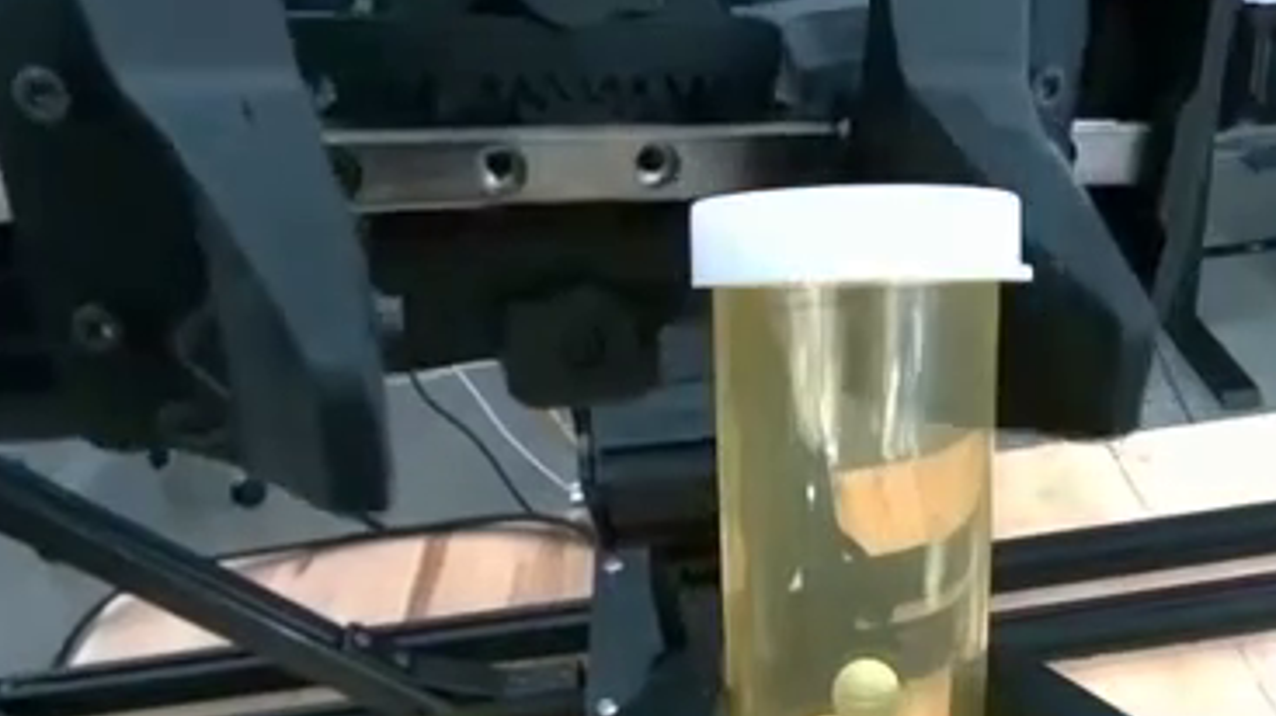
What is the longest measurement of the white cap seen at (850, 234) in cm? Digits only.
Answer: 2.7
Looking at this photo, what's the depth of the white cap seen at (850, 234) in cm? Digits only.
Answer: 9.0
